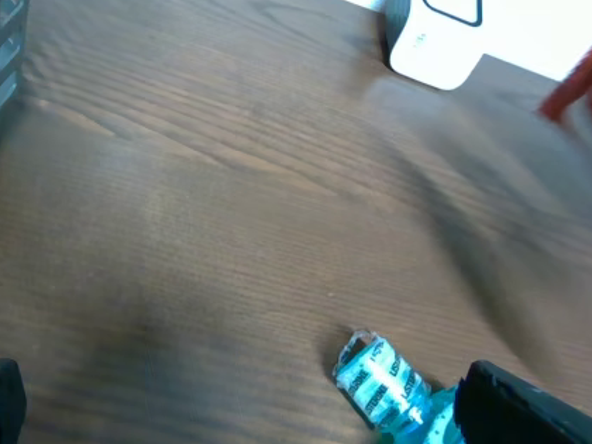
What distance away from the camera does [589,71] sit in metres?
0.220

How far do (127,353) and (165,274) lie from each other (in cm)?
4.7

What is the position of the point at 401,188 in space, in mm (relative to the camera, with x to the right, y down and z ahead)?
(80, -26, 369)

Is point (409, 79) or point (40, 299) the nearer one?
point (40, 299)

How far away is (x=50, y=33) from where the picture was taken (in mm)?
308

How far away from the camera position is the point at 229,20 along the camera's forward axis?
0.414 meters

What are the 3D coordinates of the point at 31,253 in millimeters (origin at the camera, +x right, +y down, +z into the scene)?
(-130, 15, 210)

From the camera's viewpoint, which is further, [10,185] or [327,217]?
[327,217]

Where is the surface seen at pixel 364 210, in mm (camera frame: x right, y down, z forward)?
(47, -8, 335)

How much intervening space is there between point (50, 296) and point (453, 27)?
0.409 m

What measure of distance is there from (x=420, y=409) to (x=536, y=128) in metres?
0.423

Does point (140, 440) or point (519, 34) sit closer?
point (140, 440)

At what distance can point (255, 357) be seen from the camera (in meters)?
0.231

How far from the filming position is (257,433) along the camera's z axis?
0.208 metres

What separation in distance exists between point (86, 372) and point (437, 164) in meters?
0.329

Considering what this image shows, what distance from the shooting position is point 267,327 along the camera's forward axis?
244 mm

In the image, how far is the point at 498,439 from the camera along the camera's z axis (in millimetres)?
87

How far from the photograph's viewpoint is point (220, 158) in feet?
0.999

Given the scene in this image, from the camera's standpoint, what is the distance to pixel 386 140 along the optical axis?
40.3cm

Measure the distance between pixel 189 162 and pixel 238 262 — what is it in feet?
0.254

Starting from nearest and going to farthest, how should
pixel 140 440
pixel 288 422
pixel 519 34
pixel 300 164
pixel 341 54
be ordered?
1. pixel 140 440
2. pixel 288 422
3. pixel 300 164
4. pixel 341 54
5. pixel 519 34

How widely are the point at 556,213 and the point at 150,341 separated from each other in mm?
390

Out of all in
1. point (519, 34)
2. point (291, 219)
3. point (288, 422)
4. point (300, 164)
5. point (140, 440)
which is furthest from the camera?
point (519, 34)
